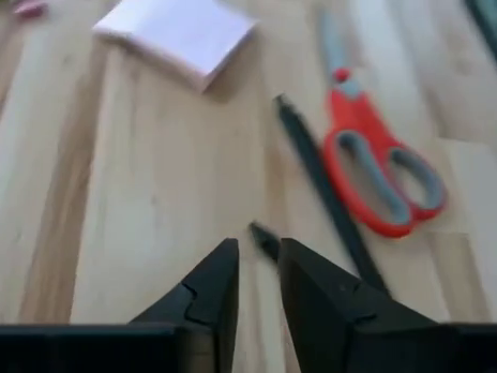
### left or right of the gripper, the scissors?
right

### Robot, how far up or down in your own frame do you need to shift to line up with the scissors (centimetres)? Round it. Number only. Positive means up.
2

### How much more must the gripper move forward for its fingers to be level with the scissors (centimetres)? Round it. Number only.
11

